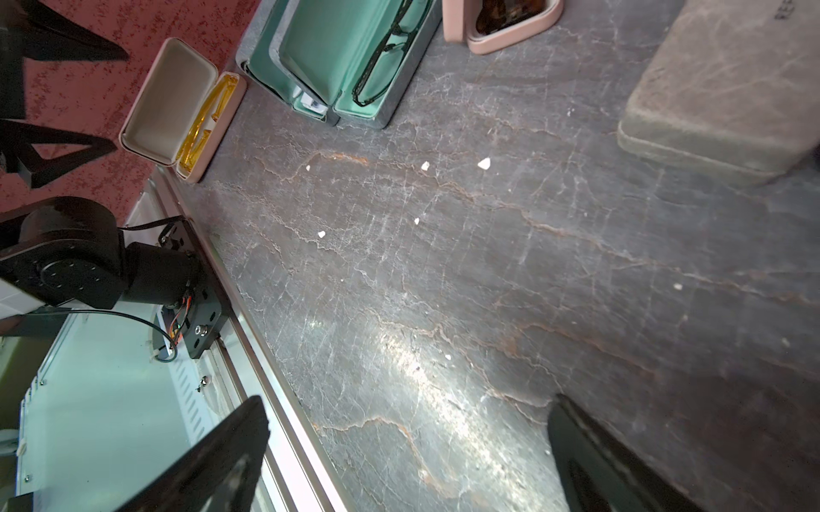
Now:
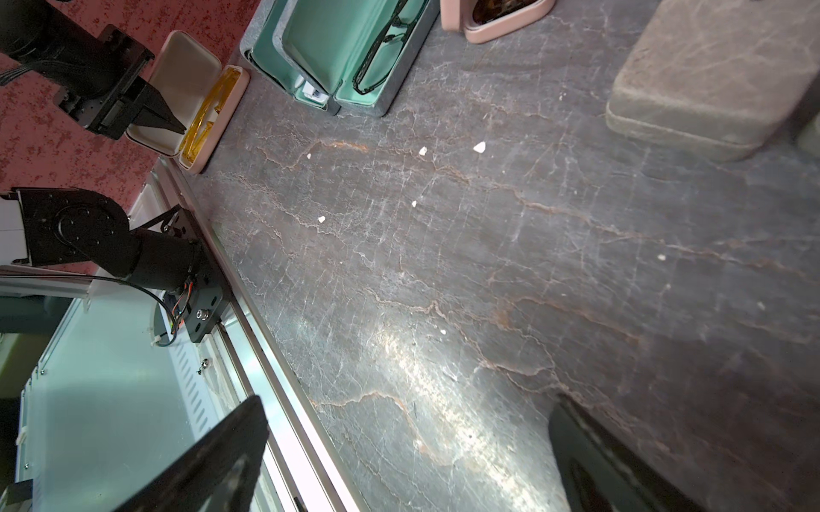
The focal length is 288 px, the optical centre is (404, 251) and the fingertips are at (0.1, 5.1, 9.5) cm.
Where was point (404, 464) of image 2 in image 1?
[409, 495]
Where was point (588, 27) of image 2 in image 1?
[597, 39]
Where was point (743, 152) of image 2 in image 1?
[766, 178]
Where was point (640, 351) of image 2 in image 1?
[656, 386]
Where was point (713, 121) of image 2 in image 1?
[735, 147]
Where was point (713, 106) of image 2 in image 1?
[735, 132]
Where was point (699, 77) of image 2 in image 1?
[720, 100]
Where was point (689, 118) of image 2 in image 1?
[709, 144]
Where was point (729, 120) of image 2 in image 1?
[753, 147]
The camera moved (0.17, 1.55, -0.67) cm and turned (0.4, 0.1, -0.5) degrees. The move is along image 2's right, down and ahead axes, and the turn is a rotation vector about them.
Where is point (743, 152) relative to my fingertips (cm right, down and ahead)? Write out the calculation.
Match in image 1: (766, 178)
Lens distortion: small
Without the rotation = (766, 178) rotated by (-0.4, -0.1, 0.5) degrees = (765, 183)
Parallax in y = 183 − 152 = 31 px
Pixels from centre = 183 − 251 = -68 px
Depth = (focal length × move down − pixels from centre × move ahead) ÷ parallax = (288 × 1.55 − (-68) × (-0.67)) ÷ 31 = (446.4 − 45.56) ÷ 31 = 400.84 ÷ 31 = 12.9 cm
Right of the camera ≈ 15.3 cm
Down from the camera ≈ -4.2 cm
Offset = (right, down, depth) − fingertips = (15.3, -4.2, 12.9) − (0.1, 5.1, 9.5) = (15.2, -9.3, 3.4) cm
Is that point where the fingertips would close? no
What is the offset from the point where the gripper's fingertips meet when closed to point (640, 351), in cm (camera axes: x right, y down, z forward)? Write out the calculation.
Match in image 1: (656, 386)
Lens distortion: small
Without the rotation = (656, 386) rotated by (-0.4, -0.1, 0.5) degrees = (655, 390)
Parallax in y = 390 − 351 = 39 px
Pixels from centre = 390 − 251 = 139 px
Depth = (focal length × move down − pixels from centre × move ahead) ÷ parallax = (288 × 1.55 − 139 × (-0.67)) ÷ 39 = (446.4 − (-93.13)) ÷ 39 = 539.53 ÷ 39 = 13.8 cm
Right of the camera ≈ 11.4 cm
Down from the camera ≈ 4.5 cm
Offset = (right, down, depth) − fingertips = (11.4, 4.5, 13.8) − (0.1, 5.1, 9.5) = (11.3, -0.6, 4.3) cm
Is that point where the fingertips would close? no
